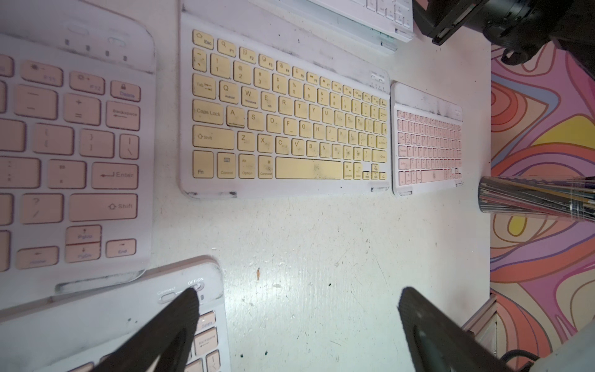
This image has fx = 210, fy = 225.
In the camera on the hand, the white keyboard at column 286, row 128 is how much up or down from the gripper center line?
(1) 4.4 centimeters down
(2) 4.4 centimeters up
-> (2) 4.4 centimeters up
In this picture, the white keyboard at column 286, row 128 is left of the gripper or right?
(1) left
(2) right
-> (1) left
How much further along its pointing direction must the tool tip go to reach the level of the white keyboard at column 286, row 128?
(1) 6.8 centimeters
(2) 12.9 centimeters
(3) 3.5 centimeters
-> (2) 12.9 centimeters
